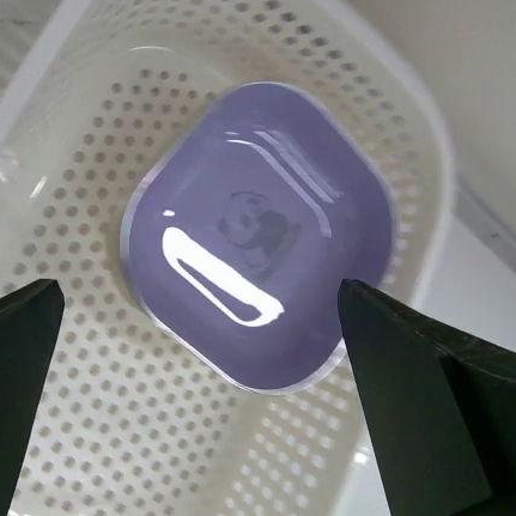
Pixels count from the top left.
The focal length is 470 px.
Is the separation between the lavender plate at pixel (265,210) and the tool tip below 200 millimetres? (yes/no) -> yes
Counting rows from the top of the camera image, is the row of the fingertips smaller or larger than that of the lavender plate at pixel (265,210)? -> larger
